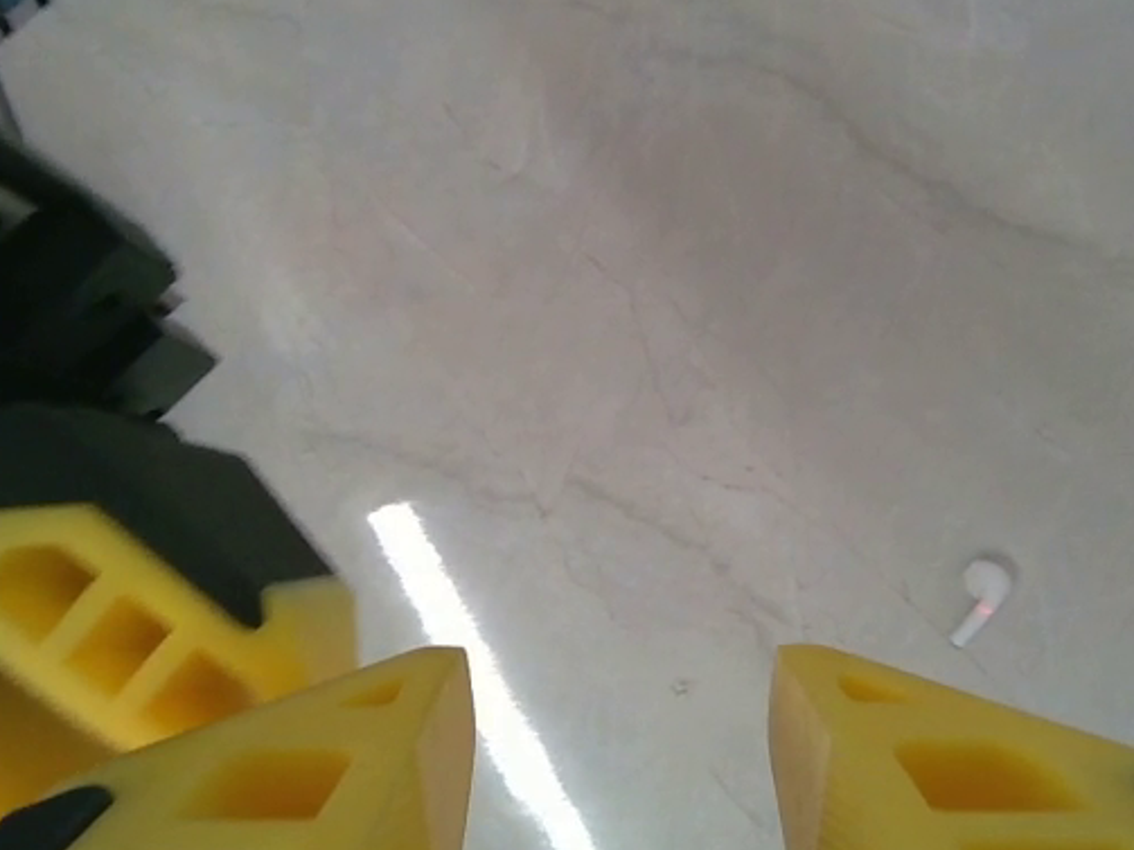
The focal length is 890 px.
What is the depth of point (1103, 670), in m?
0.31
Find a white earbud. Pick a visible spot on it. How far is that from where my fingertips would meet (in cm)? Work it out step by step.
Where the fingertips would meet: at (619, 693), depth ≈ 9.3 cm
White earbud: at (981, 600), depth ≈ 32.4 cm
Ahead = object depth − fingertip depth = 32.4 − 9.3 = 23.1 cm
Right of the fingertips ≈ 13.7 cm
Down from the fingertips ≈ 5.4 cm
Total distance = √(ahead² + right² + down²) = √(23.1² + 13.7² + 5.4²) = 27.4 cm
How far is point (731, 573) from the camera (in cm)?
35.1
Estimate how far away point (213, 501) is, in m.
0.12
